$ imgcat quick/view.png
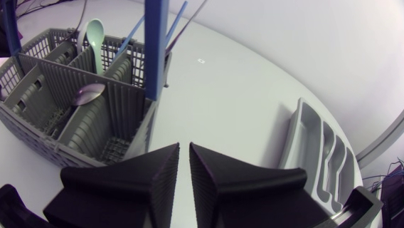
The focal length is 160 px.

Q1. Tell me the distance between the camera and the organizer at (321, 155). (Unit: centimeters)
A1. ~26.0 cm

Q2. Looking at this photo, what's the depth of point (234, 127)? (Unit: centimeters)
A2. ~30.3 cm

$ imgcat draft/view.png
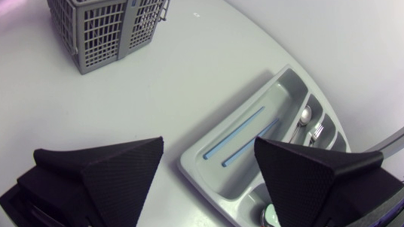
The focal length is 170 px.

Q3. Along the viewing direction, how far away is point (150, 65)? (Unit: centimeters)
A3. ~26.4 cm

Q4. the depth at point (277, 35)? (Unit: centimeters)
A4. ~57.4 cm

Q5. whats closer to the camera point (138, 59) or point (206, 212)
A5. point (206, 212)

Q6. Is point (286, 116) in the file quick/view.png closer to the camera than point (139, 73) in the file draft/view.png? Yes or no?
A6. no

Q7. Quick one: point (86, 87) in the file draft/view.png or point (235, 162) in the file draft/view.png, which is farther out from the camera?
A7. point (235, 162) in the file draft/view.png

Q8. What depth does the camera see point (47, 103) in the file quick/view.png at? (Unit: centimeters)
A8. ~15.1 cm

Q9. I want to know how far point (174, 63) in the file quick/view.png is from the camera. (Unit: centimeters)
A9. ~36.5 cm

